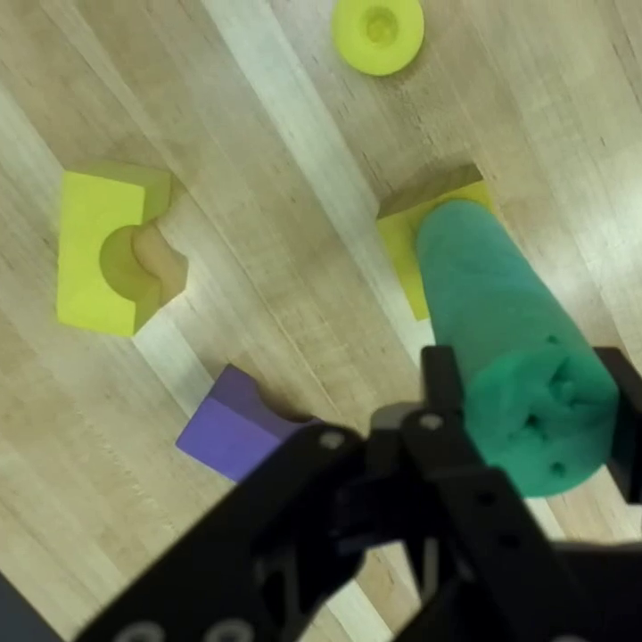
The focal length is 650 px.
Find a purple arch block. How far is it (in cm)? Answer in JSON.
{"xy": [234, 433], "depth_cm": 33.4}
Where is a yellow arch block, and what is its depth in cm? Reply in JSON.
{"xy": [115, 193], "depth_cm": 29.3}
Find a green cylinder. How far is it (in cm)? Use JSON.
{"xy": [539, 386], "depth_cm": 14.1}
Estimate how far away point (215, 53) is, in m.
0.306
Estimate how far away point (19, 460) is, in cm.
39.2
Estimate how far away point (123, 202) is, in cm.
29.4
